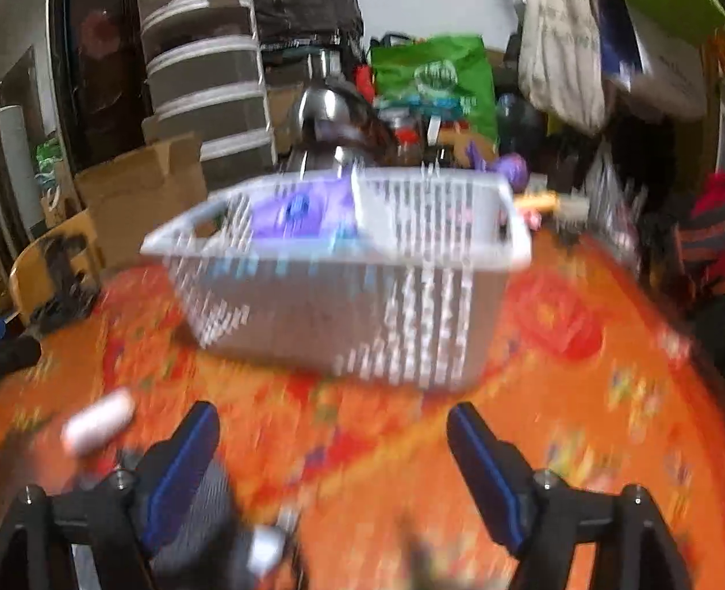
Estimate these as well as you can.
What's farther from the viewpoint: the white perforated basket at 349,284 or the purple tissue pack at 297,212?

The purple tissue pack lies farther out.

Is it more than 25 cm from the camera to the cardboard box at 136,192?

yes

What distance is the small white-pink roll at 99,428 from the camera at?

Around 21.2 cm.

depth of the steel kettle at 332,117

Estimated at 42.1 cm.

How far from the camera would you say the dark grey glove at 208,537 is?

It's about 14.2 cm away.

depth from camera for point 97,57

Maybe 71.5 cm.

